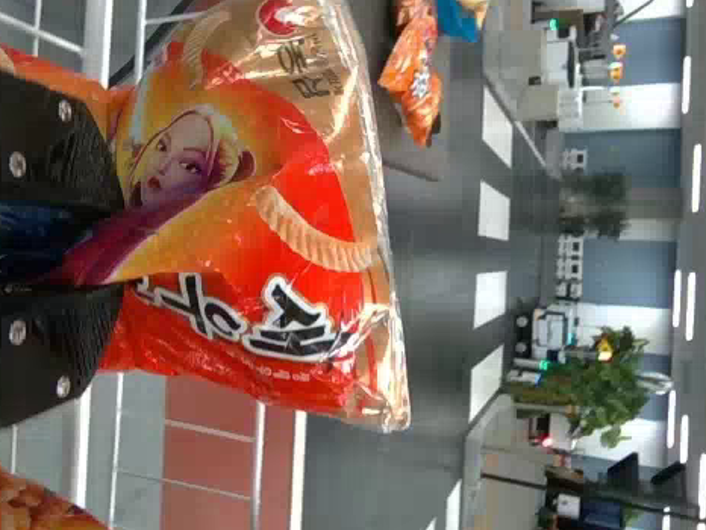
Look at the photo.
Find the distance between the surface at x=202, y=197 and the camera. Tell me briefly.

Approximately 162 millimeters.

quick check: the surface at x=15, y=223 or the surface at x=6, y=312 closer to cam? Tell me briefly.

The surface at x=6, y=312 sits closer.

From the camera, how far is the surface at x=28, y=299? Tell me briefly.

The depth is 134 millimeters.

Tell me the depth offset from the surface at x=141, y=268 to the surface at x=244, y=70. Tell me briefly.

24 millimeters behind.

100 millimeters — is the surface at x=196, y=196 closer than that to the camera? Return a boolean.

false

